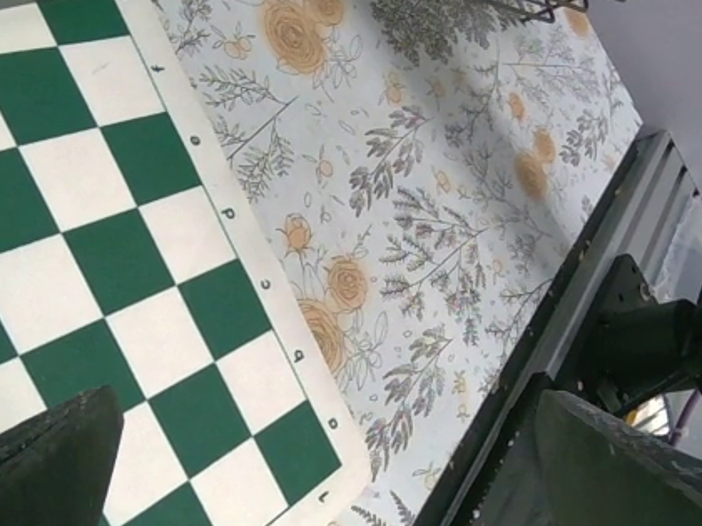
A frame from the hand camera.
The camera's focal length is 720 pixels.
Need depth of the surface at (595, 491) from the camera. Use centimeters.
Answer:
approximately 11.5 centimeters
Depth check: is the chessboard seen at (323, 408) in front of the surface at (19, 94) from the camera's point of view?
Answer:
no
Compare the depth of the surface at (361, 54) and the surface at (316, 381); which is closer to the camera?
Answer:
the surface at (316, 381)
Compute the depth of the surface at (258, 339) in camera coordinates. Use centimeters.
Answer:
approximately 33.0 centimeters
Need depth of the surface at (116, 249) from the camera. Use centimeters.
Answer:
approximately 29.4 centimeters
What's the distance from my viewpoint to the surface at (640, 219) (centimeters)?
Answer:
approximately 64.4 centimeters
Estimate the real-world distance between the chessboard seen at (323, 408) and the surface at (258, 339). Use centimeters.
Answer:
approximately 4.8 centimeters
